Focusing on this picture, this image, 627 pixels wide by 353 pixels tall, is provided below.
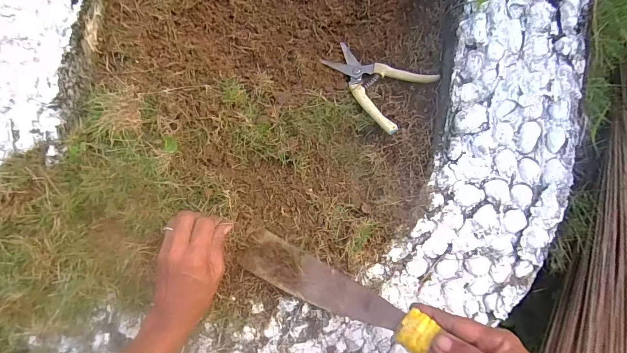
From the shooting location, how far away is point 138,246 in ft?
1.333

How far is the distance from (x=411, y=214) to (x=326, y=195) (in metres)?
0.113

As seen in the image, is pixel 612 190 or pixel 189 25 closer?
pixel 612 190

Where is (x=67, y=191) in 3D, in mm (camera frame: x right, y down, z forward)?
(-274, 16, 390)

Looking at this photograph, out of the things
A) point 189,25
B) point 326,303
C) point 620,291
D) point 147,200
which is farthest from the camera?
point 189,25

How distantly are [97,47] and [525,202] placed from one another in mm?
604

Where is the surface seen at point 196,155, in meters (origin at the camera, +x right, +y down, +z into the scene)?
(-0.158, -0.028, 0.471)

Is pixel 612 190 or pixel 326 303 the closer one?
pixel 326 303

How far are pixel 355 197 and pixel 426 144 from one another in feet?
0.388

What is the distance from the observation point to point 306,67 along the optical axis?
1.786 feet

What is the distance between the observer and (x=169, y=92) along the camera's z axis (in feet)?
1.628

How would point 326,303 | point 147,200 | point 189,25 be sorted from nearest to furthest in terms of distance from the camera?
point 326,303 < point 147,200 < point 189,25

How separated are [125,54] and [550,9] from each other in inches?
22.45

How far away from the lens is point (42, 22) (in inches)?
17.55

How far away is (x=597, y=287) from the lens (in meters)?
0.465

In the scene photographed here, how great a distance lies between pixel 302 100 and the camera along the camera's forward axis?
0.521 meters

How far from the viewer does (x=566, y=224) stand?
484 millimetres

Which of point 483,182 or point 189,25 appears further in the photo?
point 189,25

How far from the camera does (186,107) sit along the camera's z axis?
496 millimetres

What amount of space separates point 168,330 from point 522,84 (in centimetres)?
49.5

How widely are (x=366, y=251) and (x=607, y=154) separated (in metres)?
0.354

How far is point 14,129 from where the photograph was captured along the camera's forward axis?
1.426ft

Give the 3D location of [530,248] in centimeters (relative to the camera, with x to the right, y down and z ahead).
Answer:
(26.2, 8.6, 42.3)
